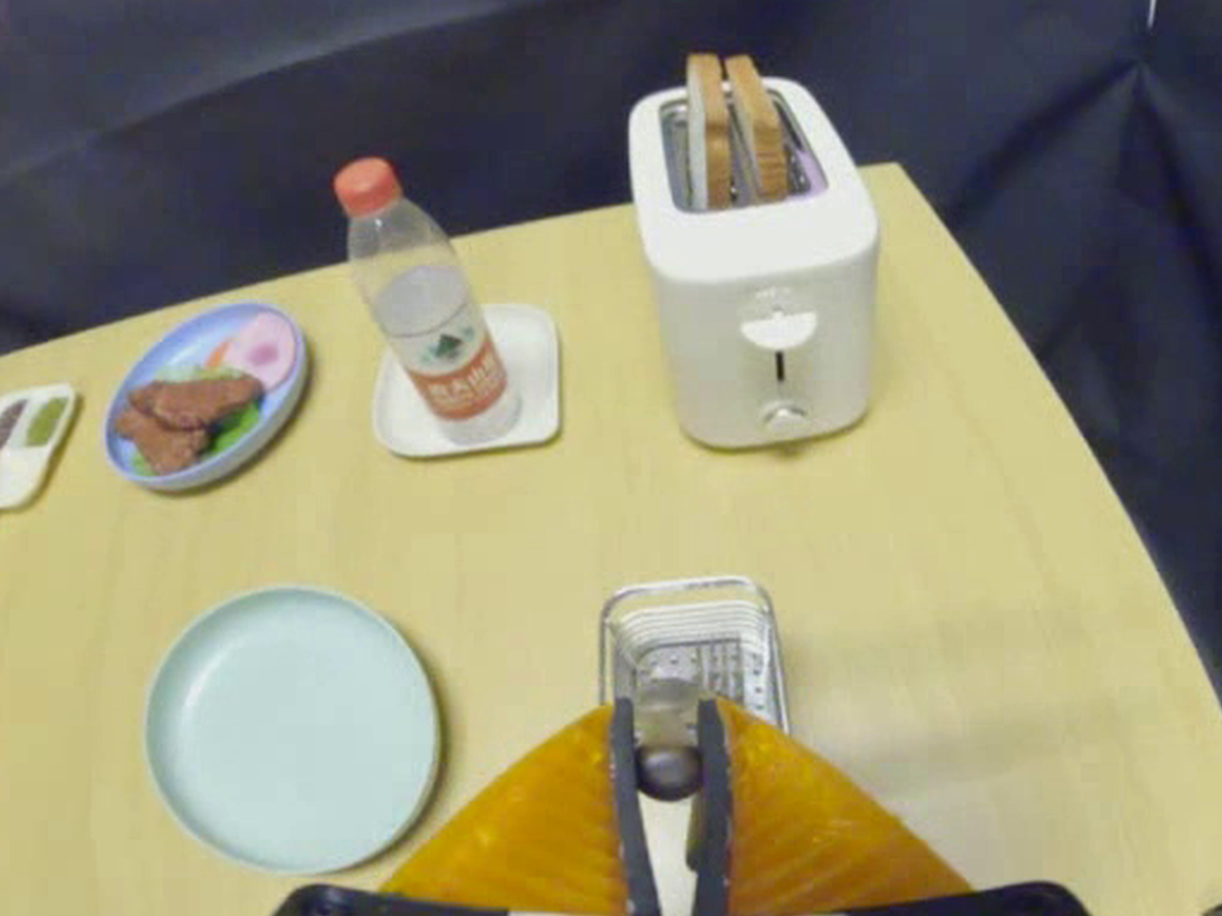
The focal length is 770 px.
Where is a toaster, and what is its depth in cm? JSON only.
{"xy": [761, 261], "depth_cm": 36.5}
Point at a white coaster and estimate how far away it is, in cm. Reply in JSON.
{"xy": [410, 429], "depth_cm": 51.8}
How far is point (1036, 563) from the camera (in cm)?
39.1
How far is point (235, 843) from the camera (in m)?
0.297
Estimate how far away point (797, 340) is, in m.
0.380
